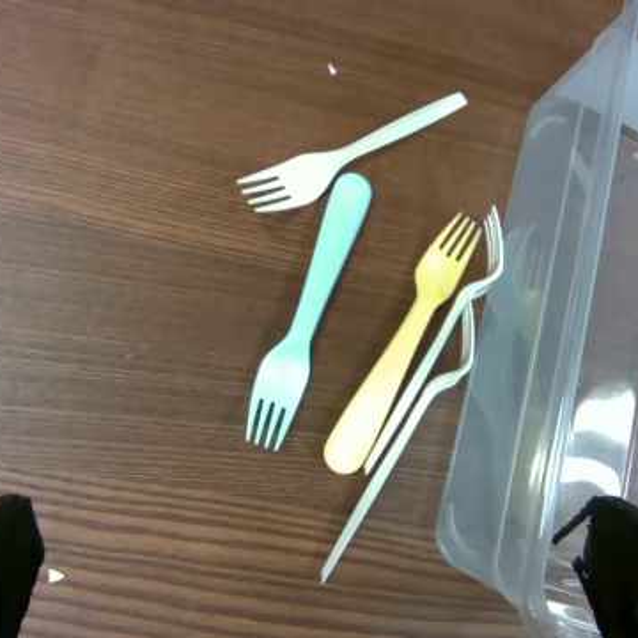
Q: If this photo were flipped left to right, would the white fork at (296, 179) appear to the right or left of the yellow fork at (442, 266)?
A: right
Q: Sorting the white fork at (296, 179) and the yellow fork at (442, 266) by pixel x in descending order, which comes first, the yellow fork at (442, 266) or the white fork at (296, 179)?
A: the yellow fork
